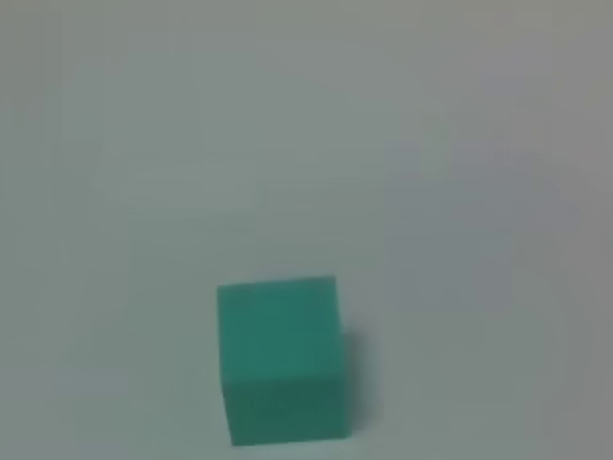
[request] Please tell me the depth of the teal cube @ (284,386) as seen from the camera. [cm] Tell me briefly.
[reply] Around 39.2 cm.
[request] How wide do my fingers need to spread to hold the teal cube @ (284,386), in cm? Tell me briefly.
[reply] roughly 3.9 cm
